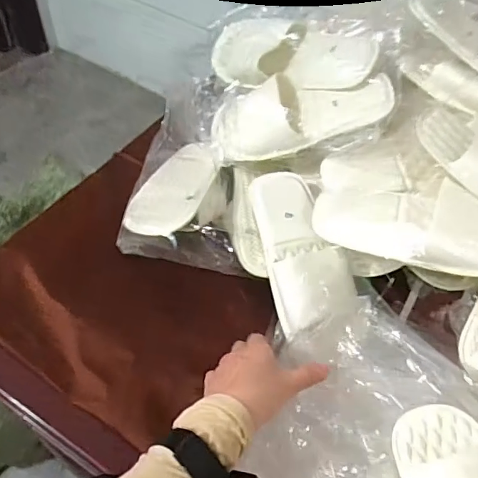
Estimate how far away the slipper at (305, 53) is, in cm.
60.5
